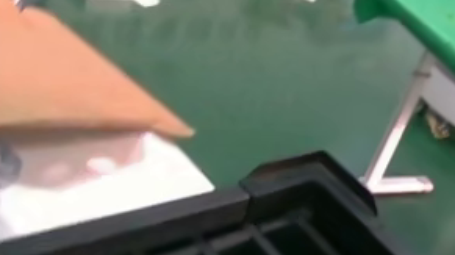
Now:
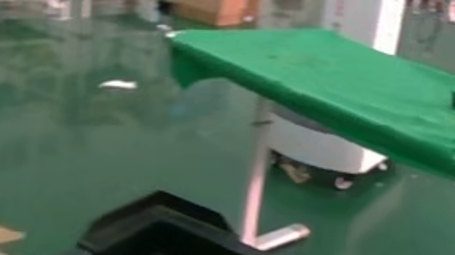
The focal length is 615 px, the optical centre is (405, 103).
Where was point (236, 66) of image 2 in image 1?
[414, 16]
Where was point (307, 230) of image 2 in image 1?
[431, 186]
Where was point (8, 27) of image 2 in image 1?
out of view
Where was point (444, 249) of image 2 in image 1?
out of view
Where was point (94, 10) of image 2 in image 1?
out of view
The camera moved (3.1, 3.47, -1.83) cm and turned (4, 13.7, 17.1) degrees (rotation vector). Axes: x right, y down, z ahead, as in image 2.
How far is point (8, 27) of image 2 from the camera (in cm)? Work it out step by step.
Same point in image 1: out of view, so can't triangulate
Estimated depth ≈ 387.7 cm
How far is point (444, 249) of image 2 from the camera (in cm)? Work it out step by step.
Same point in image 1: out of view, so can't triangulate
Estimated depth ≈ 228.0 cm
